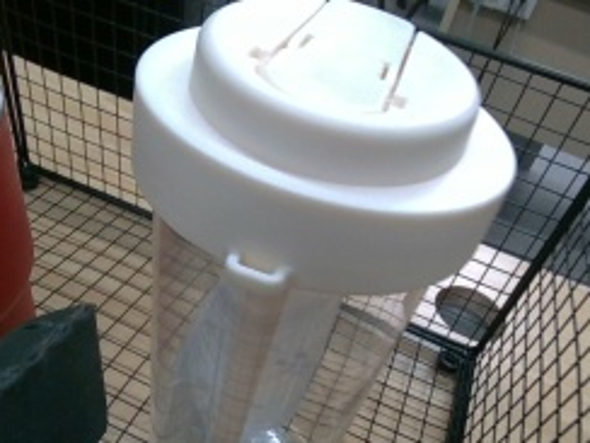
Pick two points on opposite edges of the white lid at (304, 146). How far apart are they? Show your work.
Real size ≈ 8.0 cm
Endpoints: (136, 146), (508, 146)
Size in pixels = 508 - 136 = 372 px
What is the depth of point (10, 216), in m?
0.157
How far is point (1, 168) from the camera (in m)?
0.146
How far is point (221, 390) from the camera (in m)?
0.132
